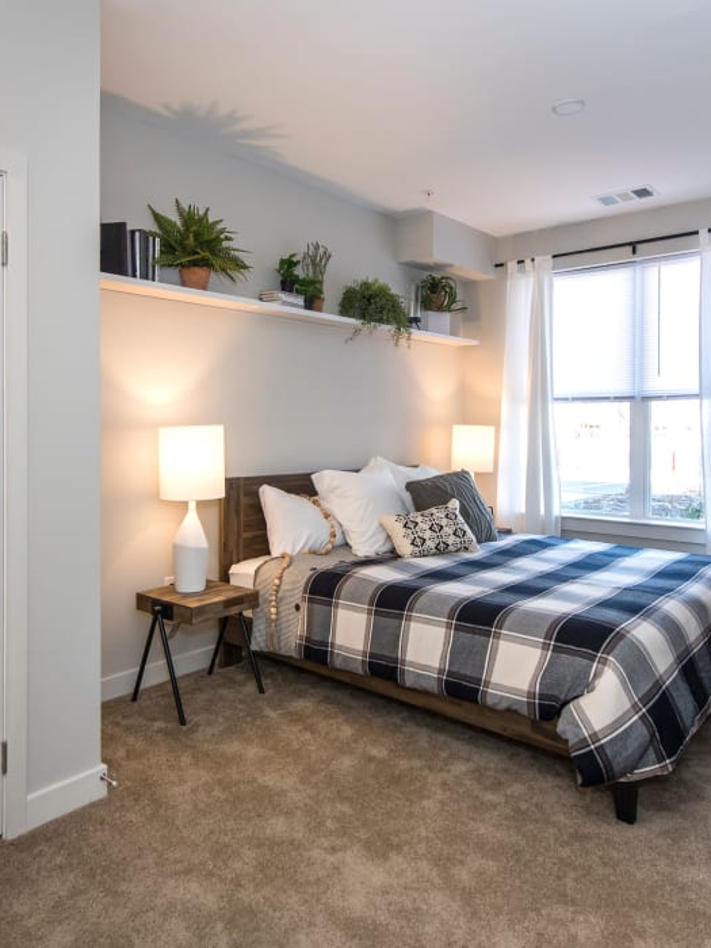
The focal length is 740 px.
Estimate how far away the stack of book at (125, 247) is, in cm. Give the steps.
Endpoints: (99, 251), (158, 251)
True size ≈ 24.9 cm
Apparent size = 158 - 99 = 59 px
Depth = focal length · true size / apparent size = 740 · 24.9 / 59 = 312.3 cm
